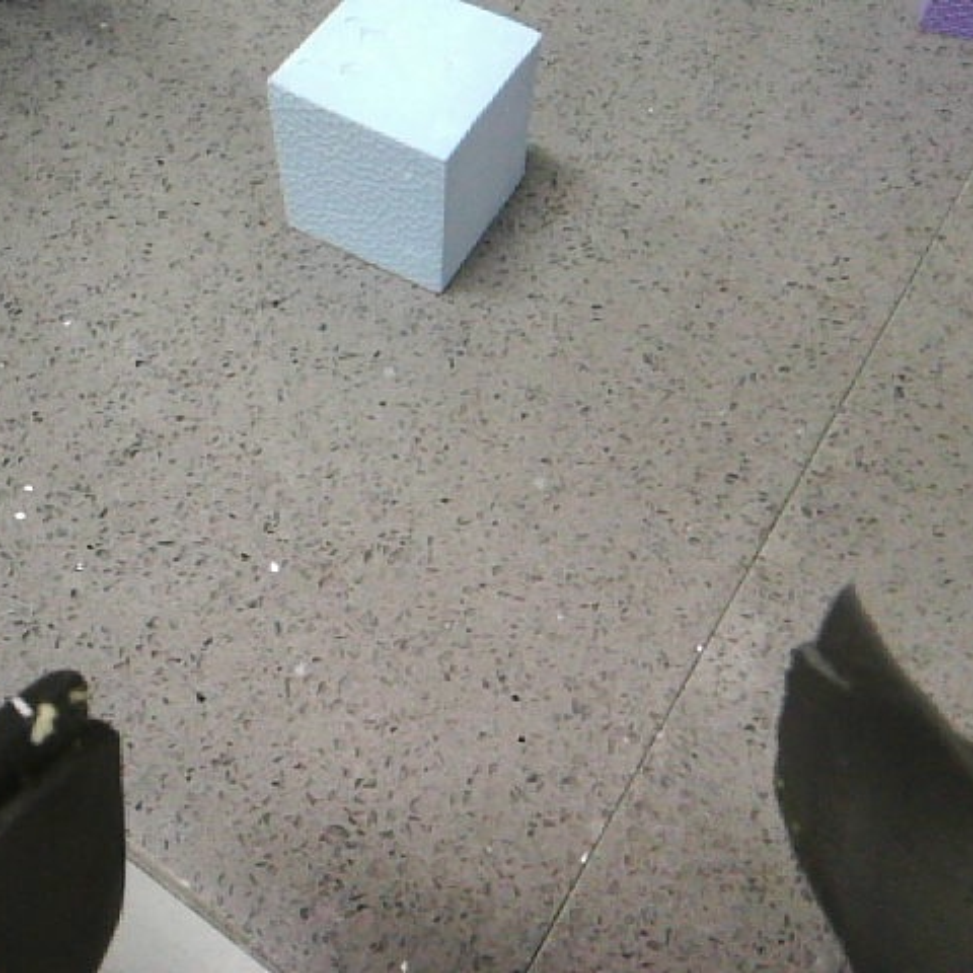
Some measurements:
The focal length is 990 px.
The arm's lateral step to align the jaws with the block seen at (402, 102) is 0.7 centimetres to the left.
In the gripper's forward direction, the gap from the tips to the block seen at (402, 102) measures 19.9 centimetres.
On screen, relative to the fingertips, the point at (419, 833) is lower.
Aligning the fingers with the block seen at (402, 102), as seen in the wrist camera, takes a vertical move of 6.8 centimetres up.
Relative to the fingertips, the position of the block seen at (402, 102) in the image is higher.
